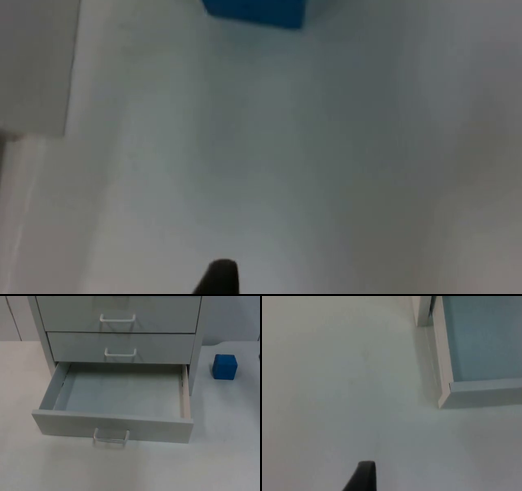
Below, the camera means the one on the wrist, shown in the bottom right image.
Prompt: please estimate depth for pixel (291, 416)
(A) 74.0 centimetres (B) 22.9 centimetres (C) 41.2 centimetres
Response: C

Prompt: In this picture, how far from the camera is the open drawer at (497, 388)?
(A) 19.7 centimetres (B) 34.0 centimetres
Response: B

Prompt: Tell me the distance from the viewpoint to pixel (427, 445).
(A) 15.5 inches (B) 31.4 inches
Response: A

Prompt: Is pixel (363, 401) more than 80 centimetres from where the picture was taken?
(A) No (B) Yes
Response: A

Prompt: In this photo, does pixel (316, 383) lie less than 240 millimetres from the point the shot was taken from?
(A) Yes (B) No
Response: B

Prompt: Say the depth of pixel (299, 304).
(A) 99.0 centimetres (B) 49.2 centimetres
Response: B

